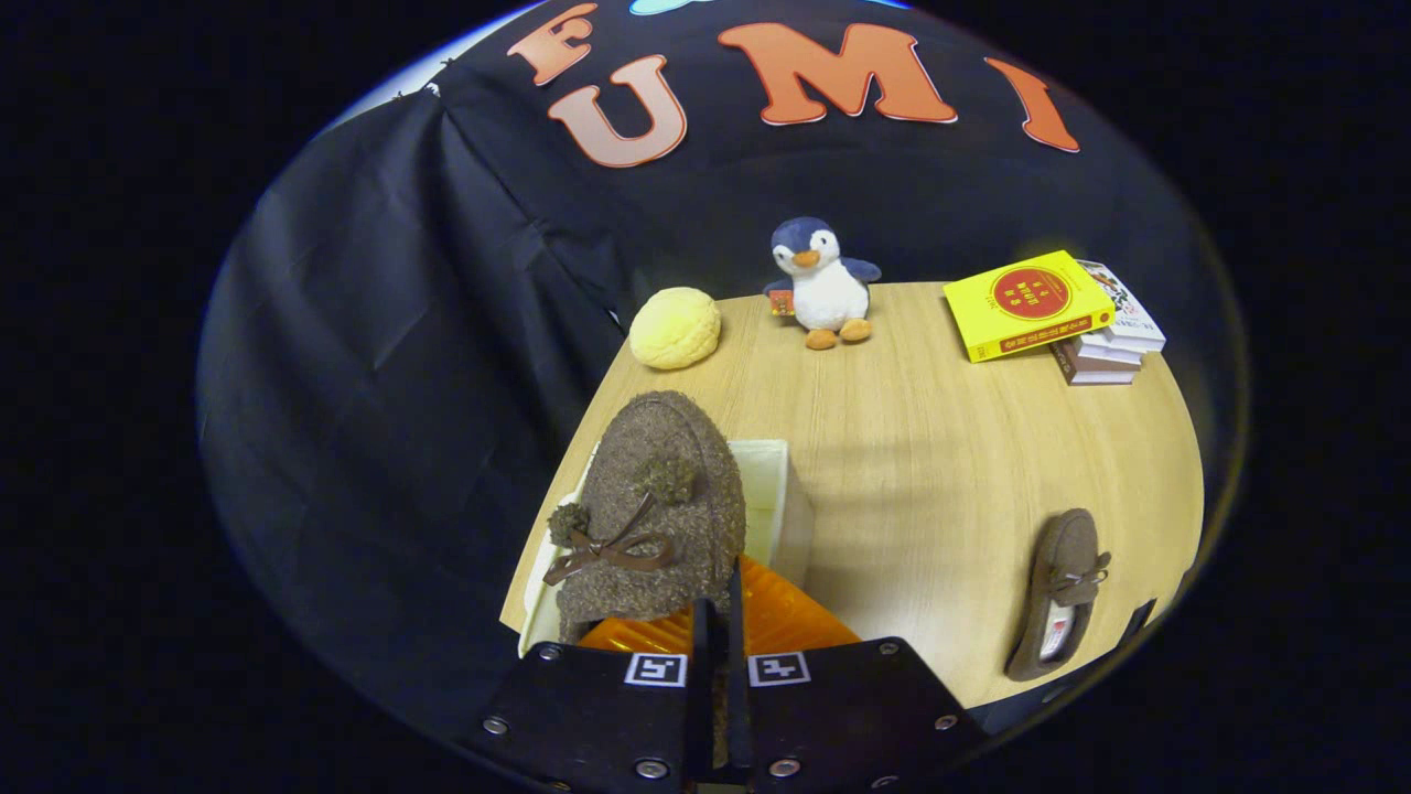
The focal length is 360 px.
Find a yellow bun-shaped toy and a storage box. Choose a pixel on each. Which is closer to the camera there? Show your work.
Yellow bun-shaped toy: pixel (674, 334), depth ≈ 58.2 cm
Storage box: pixel (776, 500), depth ≈ 24.7 cm
Comparison: 24.7 < 58.2
Closer: storage box
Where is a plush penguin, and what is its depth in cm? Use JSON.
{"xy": [830, 277], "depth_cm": 48.8}
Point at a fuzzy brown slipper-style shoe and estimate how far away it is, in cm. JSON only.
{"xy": [644, 582], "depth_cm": 10.8}
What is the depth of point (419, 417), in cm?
64.8
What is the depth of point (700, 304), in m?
0.596
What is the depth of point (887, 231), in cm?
57.3
